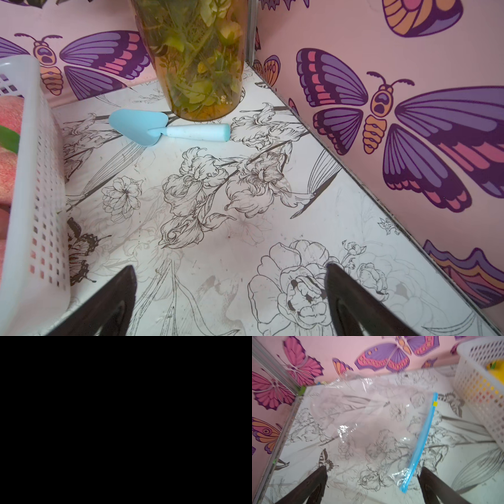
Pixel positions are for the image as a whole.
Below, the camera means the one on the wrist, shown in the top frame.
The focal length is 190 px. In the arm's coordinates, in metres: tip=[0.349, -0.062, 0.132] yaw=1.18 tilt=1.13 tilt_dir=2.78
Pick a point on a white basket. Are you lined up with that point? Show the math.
White basket: pixel (34, 176)
Where the gripper would land if it went straight down: (237, 302)
Error right in the image: about -0.170 m
Error up in the image: about 0.074 m
Image right, in the arm's axes = (cos(yaw), sin(yaw)) = (cos(1.18), sin(1.18)) = (0.381, 0.925)
Image up, in the arm's axes = (-sin(yaw), cos(yaw)) = (-0.925, 0.381)
Move = error right * image right + error up * image up = -0.170 * (0.381, 0.925) + 0.074 * (-0.925, 0.381) = (-0.133, -0.129) m
New position = tip + move = (0.349, -0.062) + (-0.133, -0.129) = (0.216, -0.191) m
Distance to move = sqrt((-0.133)^2 + (-0.129)^2) = 0.185 m
Lined up (within 0.02 m)? 0.185 >= 0.02, so no
